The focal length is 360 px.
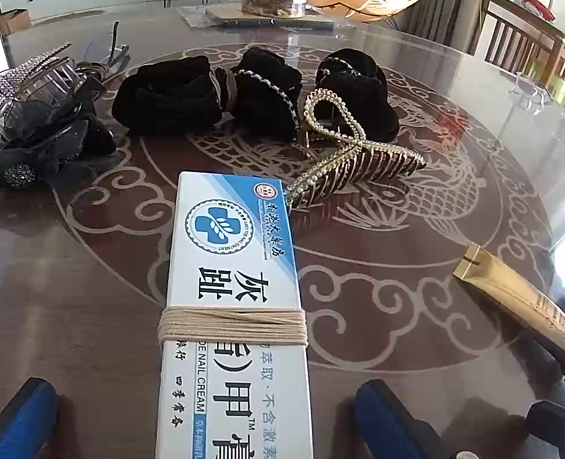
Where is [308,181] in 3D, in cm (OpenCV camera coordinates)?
(1.2, -2.2, 16.5)

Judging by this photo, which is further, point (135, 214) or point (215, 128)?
point (215, 128)

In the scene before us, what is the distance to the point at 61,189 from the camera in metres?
0.16

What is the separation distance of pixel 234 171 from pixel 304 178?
1.58 inches

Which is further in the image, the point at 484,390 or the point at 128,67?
the point at 128,67

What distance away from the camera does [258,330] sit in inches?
3.88

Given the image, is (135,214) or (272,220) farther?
(135,214)

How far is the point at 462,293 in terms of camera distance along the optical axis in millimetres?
157

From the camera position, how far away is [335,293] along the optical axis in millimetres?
143

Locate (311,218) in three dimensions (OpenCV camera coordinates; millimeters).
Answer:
(14, -5, 170)

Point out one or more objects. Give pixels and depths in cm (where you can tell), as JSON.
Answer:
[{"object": "black bow clip", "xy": [43, 145], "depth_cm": 14.4}, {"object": "glass-topped dragon-pattern table", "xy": [415, 249]}]

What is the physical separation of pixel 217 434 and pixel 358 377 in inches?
2.44

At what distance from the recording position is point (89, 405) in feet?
0.31

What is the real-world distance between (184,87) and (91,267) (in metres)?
0.11

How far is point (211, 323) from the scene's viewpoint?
0.316ft

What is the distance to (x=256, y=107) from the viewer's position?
7.56 inches

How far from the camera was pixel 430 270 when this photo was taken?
162 millimetres

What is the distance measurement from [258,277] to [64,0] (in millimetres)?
2932
